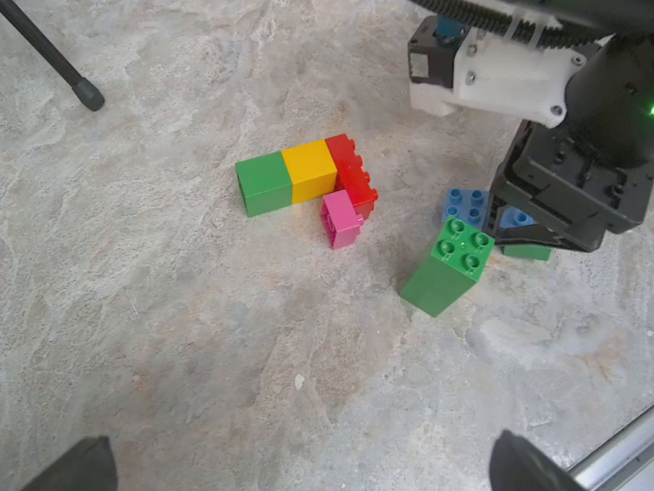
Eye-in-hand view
If the yellow brick at x=309, y=160 were picked up and set down at the green brick at x=451, y=269, it would have traveled across the image to the right.
Considering only the image's vertical axis, the way the green brick at x=451, y=269 lies from the yellow brick at x=309, y=160 is down.
